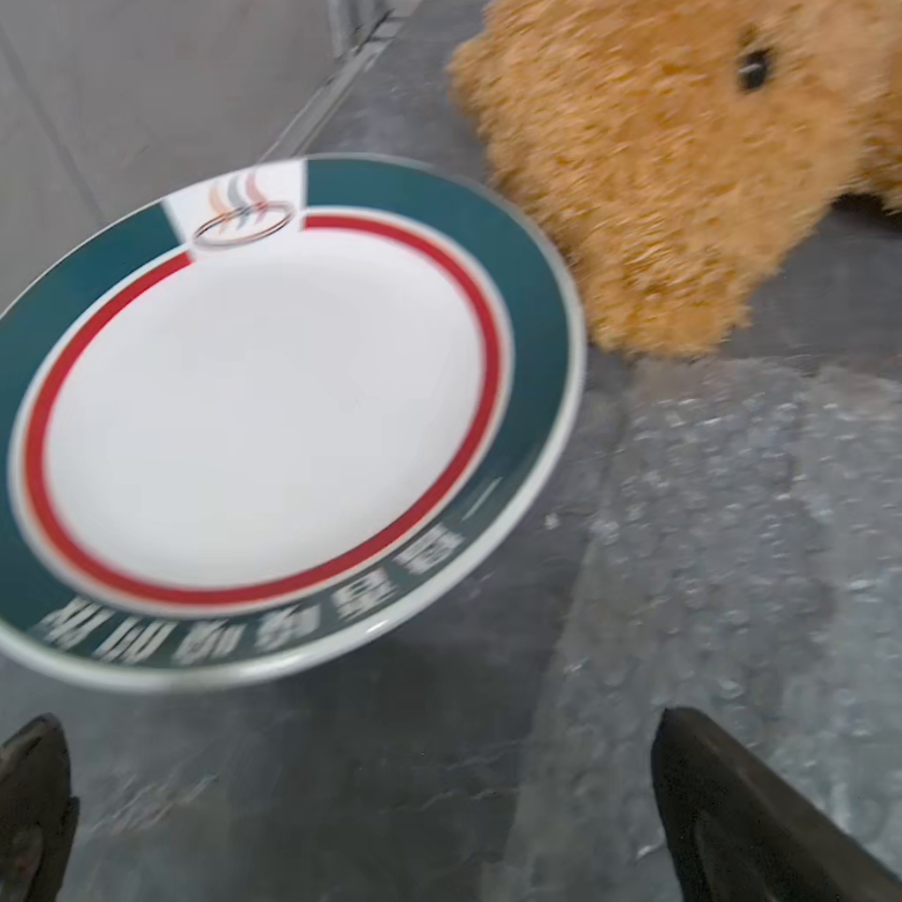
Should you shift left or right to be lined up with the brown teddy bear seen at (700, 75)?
That's right.
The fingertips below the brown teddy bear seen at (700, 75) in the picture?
Yes.
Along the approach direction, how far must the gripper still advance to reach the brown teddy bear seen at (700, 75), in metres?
Around 0.130m to go.
